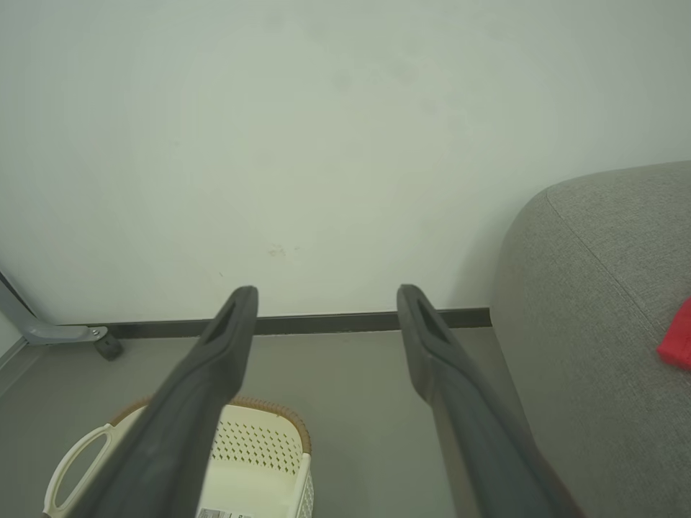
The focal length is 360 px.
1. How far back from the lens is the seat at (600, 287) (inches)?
11.9 in
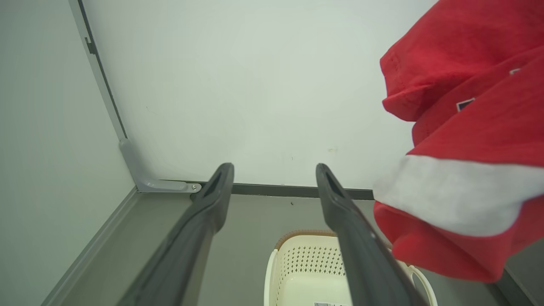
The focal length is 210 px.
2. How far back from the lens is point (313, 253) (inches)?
20.0 in
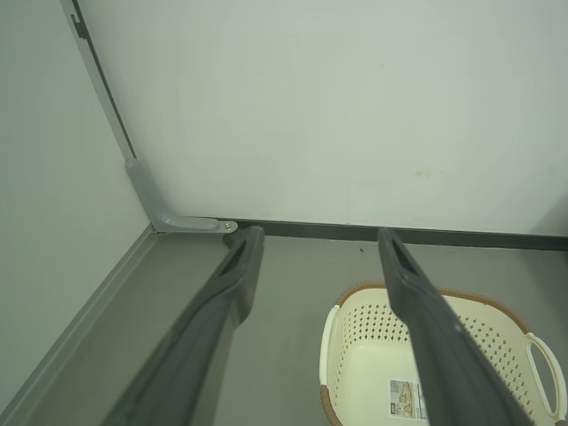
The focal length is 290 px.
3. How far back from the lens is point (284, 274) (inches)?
26.8 in
